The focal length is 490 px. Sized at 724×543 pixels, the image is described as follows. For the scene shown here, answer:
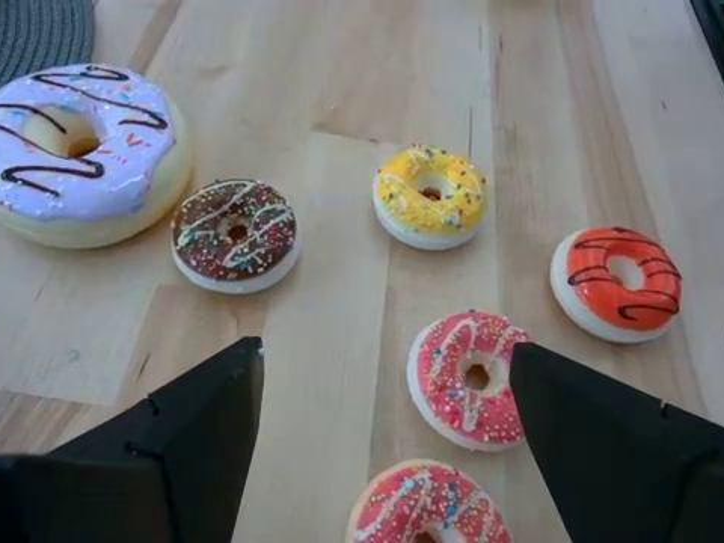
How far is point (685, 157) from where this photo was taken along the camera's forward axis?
25.7 cm

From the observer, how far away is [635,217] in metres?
0.231

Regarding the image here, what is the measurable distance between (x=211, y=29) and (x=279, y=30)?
0.121ft

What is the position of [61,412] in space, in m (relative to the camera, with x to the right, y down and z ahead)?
(-0.099, 0.046, 0.156)

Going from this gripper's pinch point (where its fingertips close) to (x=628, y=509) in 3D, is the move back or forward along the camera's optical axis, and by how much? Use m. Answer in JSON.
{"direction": "back", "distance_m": 0.038}

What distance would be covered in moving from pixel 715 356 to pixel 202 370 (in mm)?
205

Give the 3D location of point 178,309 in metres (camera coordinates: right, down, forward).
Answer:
(-0.068, 0.014, 0.180)

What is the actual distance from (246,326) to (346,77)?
149 mm

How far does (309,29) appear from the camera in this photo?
0.903 ft

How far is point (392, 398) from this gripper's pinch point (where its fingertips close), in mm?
68

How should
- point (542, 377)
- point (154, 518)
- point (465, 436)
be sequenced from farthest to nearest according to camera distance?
point (465, 436)
point (542, 377)
point (154, 518)

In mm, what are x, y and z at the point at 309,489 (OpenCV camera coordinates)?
(-17, 70, 154)

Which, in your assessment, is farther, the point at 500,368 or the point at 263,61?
the point at 263,61

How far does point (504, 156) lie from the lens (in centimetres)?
24.2

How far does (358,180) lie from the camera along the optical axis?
0.731 ft

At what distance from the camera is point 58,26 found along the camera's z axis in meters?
0.251

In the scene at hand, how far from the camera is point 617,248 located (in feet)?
0.639

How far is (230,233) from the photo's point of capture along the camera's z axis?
0.180m

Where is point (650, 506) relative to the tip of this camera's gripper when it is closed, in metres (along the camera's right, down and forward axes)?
(0.033, 0.012, -0.042)

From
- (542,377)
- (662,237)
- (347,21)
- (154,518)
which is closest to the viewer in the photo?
(154,518)

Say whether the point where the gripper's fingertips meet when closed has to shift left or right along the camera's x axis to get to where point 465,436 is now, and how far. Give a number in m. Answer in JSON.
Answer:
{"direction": "right", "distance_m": 0.025}

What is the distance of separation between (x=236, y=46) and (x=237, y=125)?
6.0cm

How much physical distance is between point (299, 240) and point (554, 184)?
12.9cm

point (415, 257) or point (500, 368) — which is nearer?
point (500, 368)

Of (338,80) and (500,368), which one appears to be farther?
(338,80)

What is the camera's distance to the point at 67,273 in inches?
7.15

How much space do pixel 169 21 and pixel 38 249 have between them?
0.500ft
